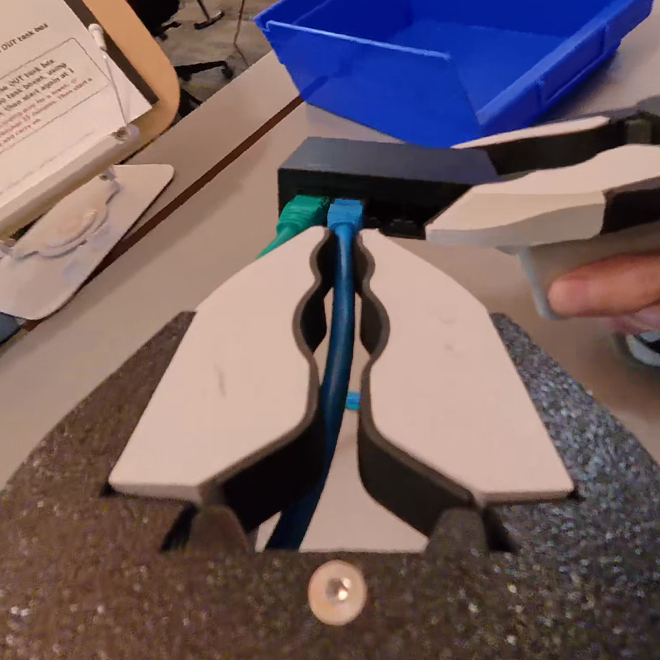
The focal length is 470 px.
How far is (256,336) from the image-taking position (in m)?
0.089

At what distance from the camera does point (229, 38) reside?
2.788 meters

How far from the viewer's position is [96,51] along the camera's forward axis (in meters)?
0.372

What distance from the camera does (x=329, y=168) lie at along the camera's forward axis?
0.164 meters

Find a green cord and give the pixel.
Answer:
(299, 213)

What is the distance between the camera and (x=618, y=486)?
66 millimetres

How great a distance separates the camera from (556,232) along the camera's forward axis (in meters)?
0.148

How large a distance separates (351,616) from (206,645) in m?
0.015

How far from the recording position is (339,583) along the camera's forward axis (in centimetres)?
5.5

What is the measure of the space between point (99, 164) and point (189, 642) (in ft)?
1.403

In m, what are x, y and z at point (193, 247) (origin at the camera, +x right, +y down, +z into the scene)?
(-0.128, -0.082, 0.430)

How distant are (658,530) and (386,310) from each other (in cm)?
5.4

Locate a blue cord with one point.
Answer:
(341, 319)

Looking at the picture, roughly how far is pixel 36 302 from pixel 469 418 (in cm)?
49.7

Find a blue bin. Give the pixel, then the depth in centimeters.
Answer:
[477, 30], 47.1 centimeters

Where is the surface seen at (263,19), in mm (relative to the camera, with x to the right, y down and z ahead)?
(-70, -327, 447)

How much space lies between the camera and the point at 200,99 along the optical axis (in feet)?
7.673
